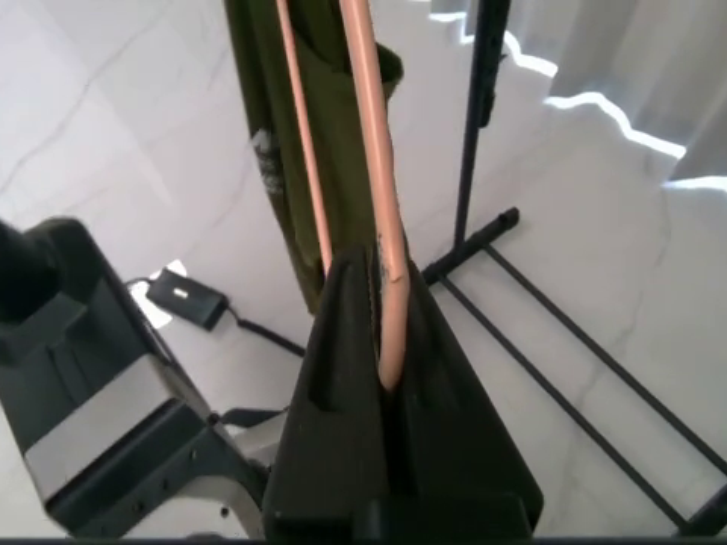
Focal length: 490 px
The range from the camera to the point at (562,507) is 99 centimeters.
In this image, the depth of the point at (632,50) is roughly 129 centimeters.
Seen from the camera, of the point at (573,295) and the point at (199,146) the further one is the point at (199,146).
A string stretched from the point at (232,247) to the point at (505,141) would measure 82 centimeters.
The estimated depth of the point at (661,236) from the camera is 124 centimeters.
